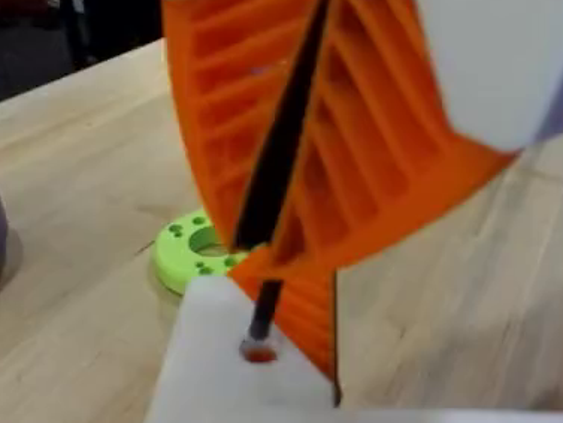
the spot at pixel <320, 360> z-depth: 4 in
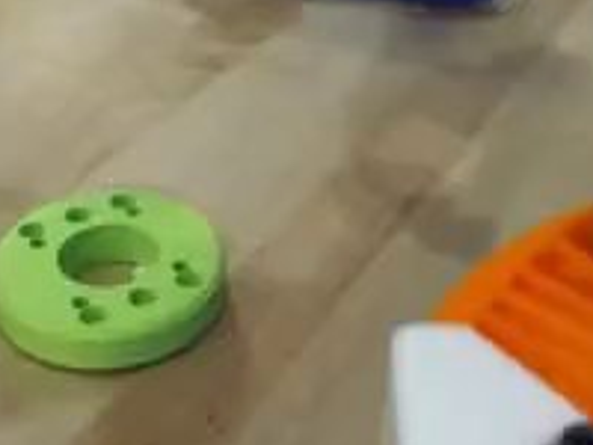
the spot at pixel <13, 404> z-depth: 15 in
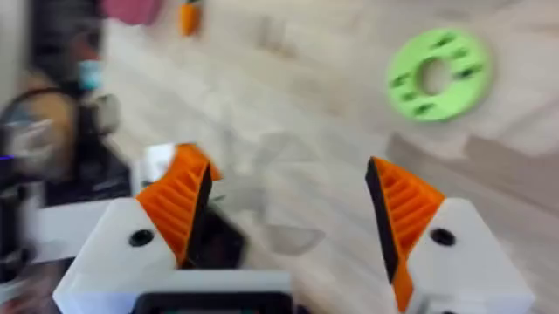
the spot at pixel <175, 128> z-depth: 25 in
